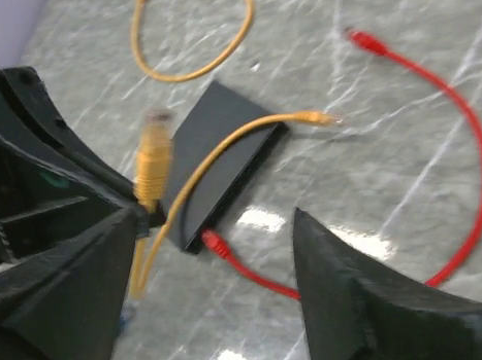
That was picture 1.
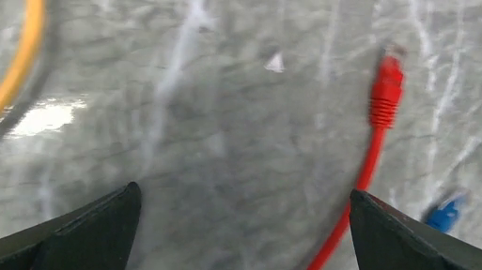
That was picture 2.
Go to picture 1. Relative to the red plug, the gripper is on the left.
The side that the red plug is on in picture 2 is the right.
